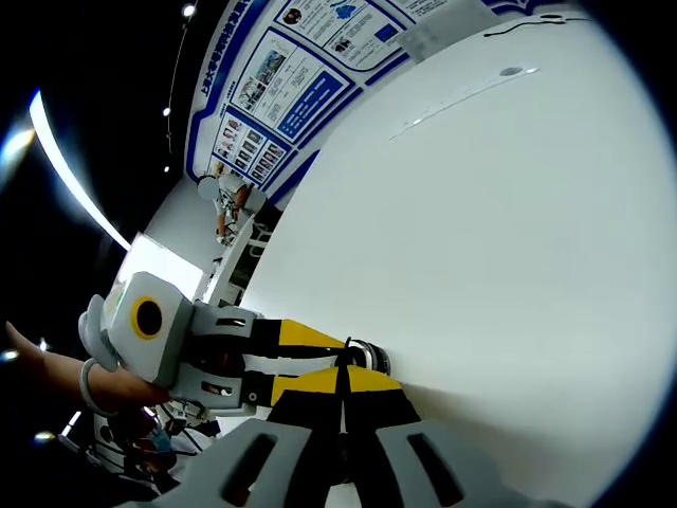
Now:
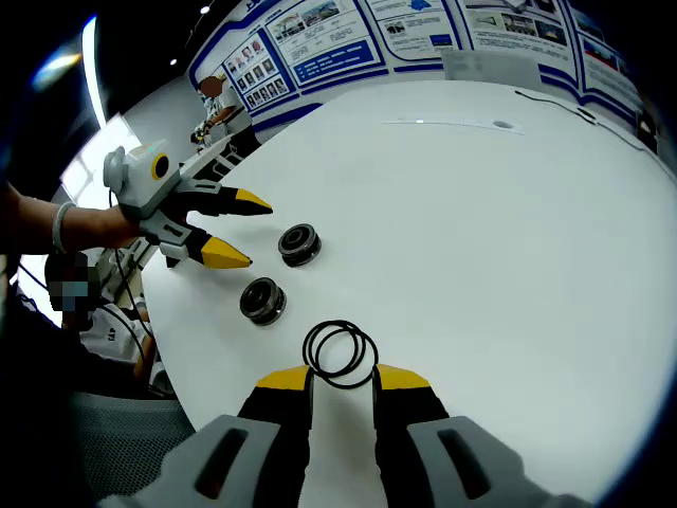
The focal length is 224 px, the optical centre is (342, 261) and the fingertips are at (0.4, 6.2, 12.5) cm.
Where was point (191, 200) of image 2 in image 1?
[220, 344]
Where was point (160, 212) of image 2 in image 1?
[186, 365]
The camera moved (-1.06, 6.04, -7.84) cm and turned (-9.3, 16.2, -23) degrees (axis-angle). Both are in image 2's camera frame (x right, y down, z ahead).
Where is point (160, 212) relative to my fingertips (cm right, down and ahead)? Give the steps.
In image 1: (186, 365)
Lens distortion: too large to triangulate
Depth ≈ 17.7 cm
Right of the camera ≈ -19.6 cm
Down from the camera ≈ -5.3 cm
From the fingertips = (right, down, depth) - fingertips = (-19.6, -5.3, 17.7) - (0.4, 6.2, 12.5) = (-20.0, -11.5, 5.2) cm
Between the fingers? no
